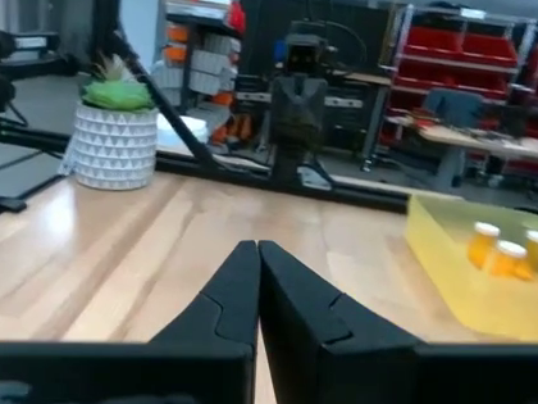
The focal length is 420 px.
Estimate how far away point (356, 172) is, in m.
3.667
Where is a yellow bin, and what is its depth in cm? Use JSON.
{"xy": [515, 309], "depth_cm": 40.2}
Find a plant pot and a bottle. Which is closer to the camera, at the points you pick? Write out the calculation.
Plant pot: at (108, 159), depth ≈ 63.2 cm
Bottle: at (487, 232), depth ≈ 52.6 cm
Depths: 52.6 < 63.2
Answer: bottle
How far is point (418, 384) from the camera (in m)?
0.036
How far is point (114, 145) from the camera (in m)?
0.625
